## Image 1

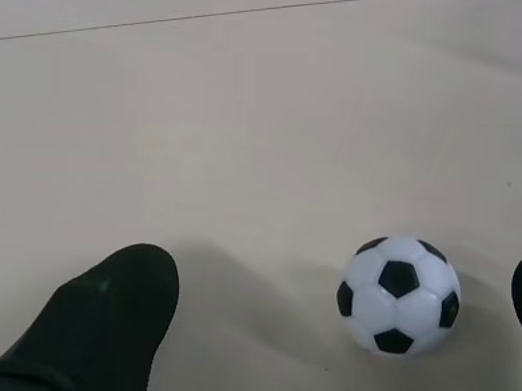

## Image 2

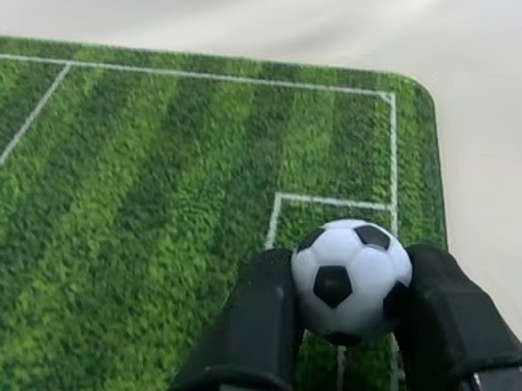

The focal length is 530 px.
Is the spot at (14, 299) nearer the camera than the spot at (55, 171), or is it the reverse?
Going with the spot at (14, 299).
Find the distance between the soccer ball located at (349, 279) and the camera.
Close to 8.3 cm.
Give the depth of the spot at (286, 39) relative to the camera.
19.4 cm, roughly.
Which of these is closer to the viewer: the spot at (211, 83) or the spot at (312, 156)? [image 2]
The spot at (312, 156), by the look of it.
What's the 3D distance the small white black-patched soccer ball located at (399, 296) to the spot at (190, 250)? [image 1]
It comes to 4.6 cm.
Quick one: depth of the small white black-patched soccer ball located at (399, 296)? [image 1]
Its depth is about 9.4 cm.
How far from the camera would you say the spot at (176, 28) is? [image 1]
It's about 17.3 cm away.
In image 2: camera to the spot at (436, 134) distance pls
It's 15.1 cm away.
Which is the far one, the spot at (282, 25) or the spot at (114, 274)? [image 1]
The spot at (282, 25) is further.
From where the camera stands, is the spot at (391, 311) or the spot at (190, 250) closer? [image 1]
Closer: the spot at (391, 311)
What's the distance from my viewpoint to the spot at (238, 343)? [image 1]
Looks like 10.0 cm.
